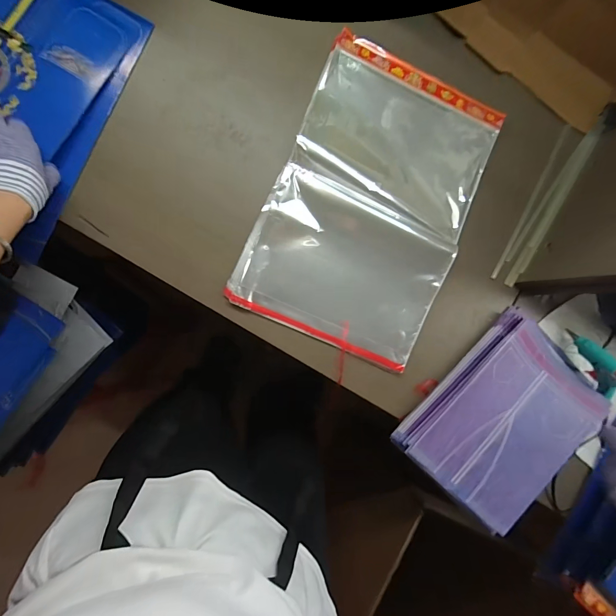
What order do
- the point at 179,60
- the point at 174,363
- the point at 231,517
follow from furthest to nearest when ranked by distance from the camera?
the point at 174,363, the point at 179,60, the point at 231,517

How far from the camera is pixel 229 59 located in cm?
51.4

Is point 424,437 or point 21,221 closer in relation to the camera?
point 21,221

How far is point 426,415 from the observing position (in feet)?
1.751

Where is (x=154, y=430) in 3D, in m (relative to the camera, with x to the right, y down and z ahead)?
(-0.215, 0.172, 0.472)

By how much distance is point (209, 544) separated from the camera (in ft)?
1.063

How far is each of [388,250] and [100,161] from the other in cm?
45.5

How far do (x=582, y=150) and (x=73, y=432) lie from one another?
5.535 ft

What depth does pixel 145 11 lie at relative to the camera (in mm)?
496

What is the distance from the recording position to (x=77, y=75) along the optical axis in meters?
0.478

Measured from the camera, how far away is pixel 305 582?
372 mm

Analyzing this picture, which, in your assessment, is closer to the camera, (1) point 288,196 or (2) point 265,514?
(2) point 265,514

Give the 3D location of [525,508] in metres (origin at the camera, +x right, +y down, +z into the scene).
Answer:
(0.350, 0.322, 0.542)

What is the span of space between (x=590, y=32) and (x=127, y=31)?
2.385 feet

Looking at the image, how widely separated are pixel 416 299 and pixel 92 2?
2.130 feet

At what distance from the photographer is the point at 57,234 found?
0.730 m

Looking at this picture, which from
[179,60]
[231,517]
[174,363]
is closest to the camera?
[231,517]

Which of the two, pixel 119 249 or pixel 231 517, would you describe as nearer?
pixel 231 517

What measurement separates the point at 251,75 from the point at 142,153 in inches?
8.18

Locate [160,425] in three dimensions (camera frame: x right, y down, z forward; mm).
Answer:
(-211, 168, 481)

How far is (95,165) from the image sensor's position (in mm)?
496

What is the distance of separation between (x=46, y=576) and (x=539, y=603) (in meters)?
0.888

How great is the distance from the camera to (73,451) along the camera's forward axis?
125.7 cm
